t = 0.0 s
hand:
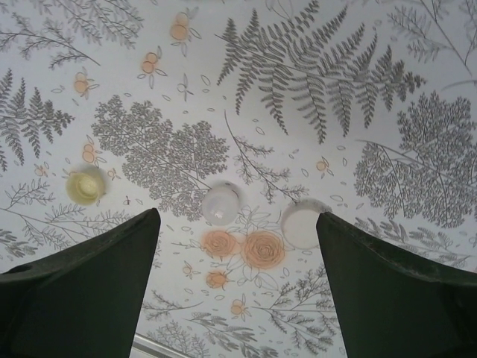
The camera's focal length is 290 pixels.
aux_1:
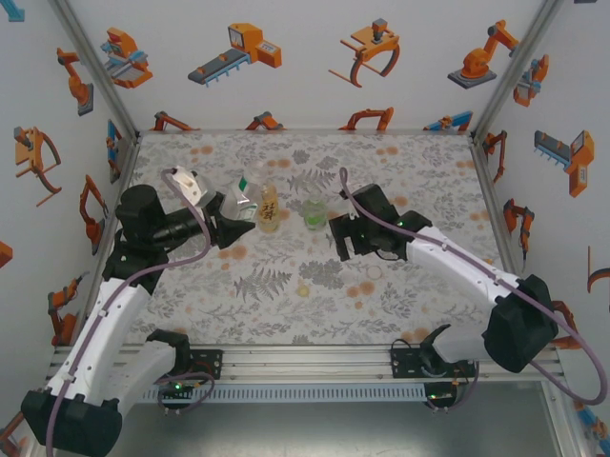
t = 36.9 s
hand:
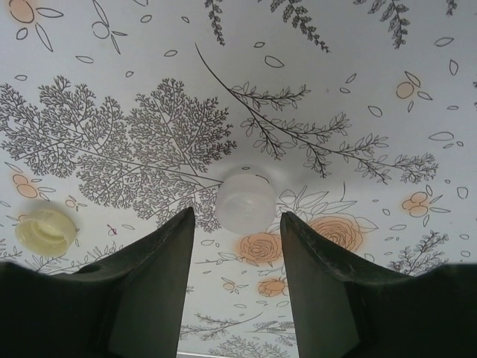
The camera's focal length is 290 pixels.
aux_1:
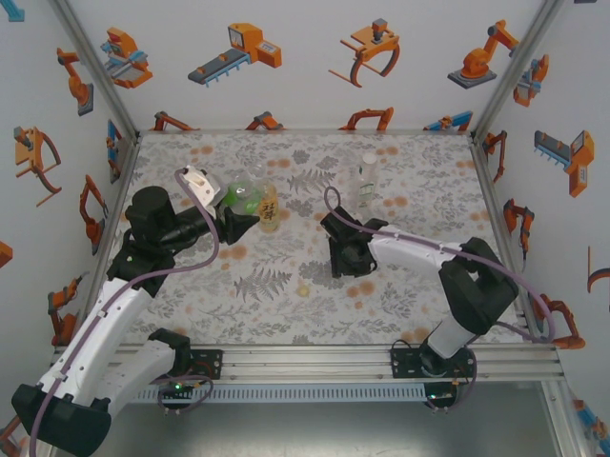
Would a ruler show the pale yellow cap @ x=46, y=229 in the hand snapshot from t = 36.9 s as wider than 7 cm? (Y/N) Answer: N
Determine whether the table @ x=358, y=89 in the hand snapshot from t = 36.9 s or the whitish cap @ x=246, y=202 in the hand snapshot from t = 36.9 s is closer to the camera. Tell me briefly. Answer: I'd say the table.
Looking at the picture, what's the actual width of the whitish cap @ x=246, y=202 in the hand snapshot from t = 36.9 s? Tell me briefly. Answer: The whitish cap @ x=246, y=202 in the hand snapshot from t = 36.9 s: about 3.2 cm.
